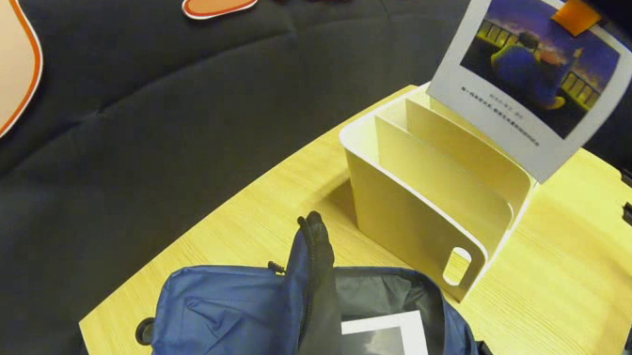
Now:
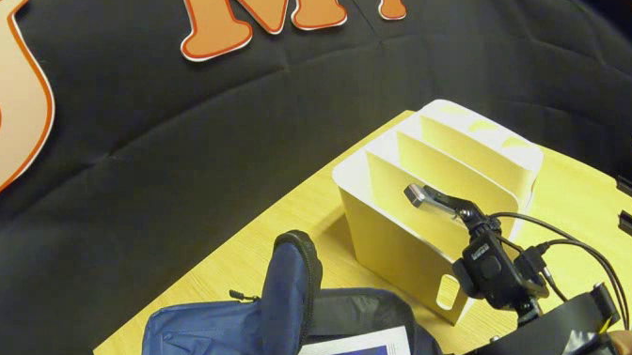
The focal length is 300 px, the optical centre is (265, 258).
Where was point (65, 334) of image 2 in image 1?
[49, 305]
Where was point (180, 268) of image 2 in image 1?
[171, 233]
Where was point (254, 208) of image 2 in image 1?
[252, 172]
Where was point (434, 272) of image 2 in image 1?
[444, 246]
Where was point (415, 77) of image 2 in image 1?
[421, 53]
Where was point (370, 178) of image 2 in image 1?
[377, 145]
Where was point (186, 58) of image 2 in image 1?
[187, 16]
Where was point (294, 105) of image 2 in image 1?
[298, 69]
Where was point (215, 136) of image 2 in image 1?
[213, 95]
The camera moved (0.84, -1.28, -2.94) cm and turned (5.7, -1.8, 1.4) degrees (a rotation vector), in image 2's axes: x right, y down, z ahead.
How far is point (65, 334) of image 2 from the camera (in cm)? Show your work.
In image 1: (49, 305)
Lens distortion: too large to triangulate
Estimated depth ≈ 48.3 cm
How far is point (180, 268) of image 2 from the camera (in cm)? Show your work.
In image 1: (171, 233)
Lens distortion: small
With the camera's turn undone = (171, 233) rotated by (-5.7, 1.8, -1.4) degrees = (181, 265)
Parallax in y = 265 - 268 = -3 px, too small to triangulate
Estimated depth ≈ 59.9 cm
